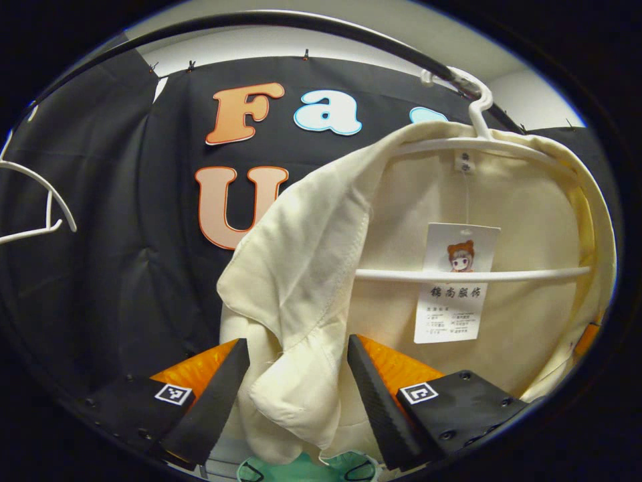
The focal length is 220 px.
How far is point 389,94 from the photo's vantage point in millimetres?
628

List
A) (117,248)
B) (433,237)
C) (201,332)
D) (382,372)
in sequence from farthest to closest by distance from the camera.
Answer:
(201,332)
(117,248)
(433,237)
(382,372)

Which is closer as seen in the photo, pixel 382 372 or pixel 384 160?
pixel 382 372

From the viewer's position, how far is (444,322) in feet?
0.34

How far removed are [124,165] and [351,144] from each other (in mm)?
799

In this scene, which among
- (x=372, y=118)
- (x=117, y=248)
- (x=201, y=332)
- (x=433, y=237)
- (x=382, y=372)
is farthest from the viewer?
(x=201, y=332)

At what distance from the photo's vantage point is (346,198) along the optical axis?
0.405 ft

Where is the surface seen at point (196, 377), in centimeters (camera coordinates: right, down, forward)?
(-5.7, 7.5, 7.0)

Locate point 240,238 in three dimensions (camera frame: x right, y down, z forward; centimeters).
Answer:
(-25.6, -0.9, 64.7)

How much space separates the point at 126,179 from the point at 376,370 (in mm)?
872

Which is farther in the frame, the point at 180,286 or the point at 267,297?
the point at 180,286

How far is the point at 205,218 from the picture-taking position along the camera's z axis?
63.6 centimetres

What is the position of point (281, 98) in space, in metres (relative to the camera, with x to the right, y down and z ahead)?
(-0.123, -0.590, 0.603)

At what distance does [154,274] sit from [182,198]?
348mm

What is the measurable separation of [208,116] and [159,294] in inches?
31.28

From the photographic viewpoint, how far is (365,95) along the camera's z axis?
2.052ft

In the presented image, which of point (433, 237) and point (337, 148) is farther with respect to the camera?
point (337, 148)

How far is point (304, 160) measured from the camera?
610 millimetres

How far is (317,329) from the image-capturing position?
0.12m

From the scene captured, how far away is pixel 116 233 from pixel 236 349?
2.355 feet

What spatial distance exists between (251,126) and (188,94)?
1.360ft

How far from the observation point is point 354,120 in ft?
2.03

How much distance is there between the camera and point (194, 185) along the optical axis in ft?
2.04
